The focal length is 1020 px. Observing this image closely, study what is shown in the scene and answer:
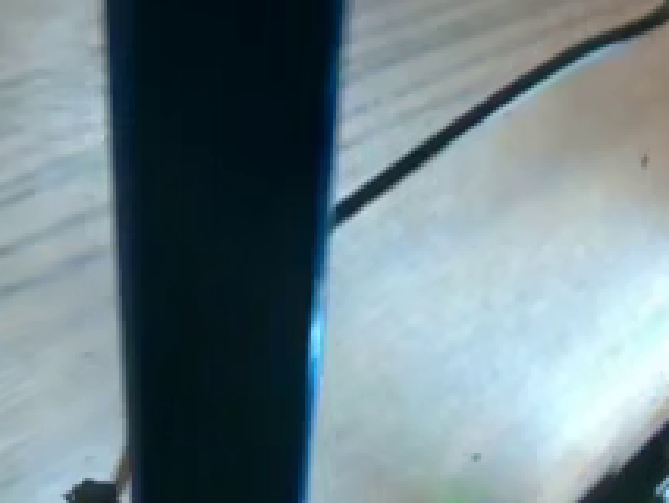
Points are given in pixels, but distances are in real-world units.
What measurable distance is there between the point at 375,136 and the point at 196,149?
0.743 feet

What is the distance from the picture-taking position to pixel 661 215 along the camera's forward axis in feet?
1.534

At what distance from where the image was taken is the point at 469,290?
35.7cm

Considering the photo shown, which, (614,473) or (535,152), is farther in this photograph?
(614,473)

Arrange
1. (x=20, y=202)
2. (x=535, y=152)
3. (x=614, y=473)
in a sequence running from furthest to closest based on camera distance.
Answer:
(x=614, y=473), (x=535, y=152), (x=20, y=202)

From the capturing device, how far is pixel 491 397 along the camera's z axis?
412 millimetres

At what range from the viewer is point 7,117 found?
0.183 metres

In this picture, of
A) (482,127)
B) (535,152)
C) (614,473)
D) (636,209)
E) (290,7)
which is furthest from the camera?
(614,473)

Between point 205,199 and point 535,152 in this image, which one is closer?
point 205,199

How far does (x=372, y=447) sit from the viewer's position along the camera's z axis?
35.2 centimetres

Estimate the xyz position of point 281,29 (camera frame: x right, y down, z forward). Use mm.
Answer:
(-3, -10, 48)

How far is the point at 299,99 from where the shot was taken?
5.0 cm

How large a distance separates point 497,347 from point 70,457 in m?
0.201

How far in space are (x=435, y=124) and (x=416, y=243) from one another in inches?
1.57

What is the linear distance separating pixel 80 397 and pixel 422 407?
0.166 meters

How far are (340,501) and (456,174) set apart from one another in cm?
12.0

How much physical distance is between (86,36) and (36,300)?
56mm

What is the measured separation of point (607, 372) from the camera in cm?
50.6

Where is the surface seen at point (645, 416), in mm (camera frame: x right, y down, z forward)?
(171, 91, 590)

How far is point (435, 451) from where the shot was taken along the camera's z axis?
0.395 meters

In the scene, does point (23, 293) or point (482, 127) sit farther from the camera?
point (482, 127)

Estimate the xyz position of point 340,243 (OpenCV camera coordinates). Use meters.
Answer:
(0.001, -0.002, 0.285)

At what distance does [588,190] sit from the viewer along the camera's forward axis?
15.57 inches
